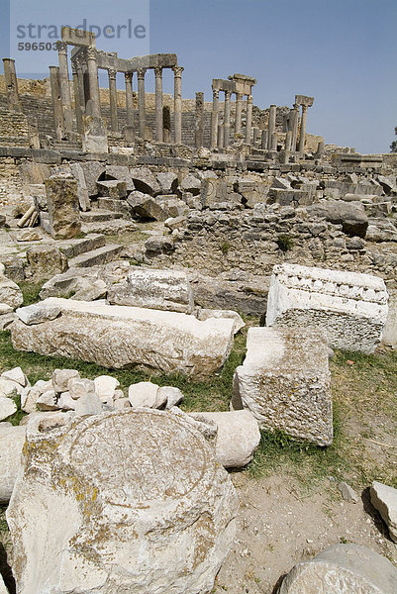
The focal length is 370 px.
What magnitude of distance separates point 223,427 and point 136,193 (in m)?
9.68

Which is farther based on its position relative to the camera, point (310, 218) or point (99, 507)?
point (310, 218)

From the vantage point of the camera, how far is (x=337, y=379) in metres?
3.71

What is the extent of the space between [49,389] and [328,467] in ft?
7.83

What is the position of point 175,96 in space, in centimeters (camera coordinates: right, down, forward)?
(-135, -1186, 2205)

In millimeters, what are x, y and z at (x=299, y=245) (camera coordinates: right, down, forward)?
(1726, -888, 6367)

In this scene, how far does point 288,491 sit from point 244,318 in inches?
107

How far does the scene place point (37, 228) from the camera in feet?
30.3

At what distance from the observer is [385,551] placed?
2.19 metres

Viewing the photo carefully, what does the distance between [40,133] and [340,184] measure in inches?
753

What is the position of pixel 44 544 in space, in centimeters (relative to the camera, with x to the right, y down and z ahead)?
(-72, 116, 174)

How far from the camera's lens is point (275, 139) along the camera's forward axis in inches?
1110

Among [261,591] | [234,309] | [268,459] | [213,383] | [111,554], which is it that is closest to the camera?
[111,554]

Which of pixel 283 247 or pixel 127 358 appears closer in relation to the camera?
pixel 127 358

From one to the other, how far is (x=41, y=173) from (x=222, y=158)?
10.3m

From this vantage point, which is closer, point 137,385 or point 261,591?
point 261,591

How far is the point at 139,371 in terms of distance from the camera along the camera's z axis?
146 inches

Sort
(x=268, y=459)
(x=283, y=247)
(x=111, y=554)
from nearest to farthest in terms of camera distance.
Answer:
1. (x=111, y=554)
2. (x=268, y=459)
3. (x=283, y=247)

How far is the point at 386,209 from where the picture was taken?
35.2 ft

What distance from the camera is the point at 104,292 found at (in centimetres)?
513

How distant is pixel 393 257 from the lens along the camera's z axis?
564 cm

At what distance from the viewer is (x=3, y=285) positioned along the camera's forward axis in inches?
194

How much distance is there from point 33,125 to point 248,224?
61.6ft
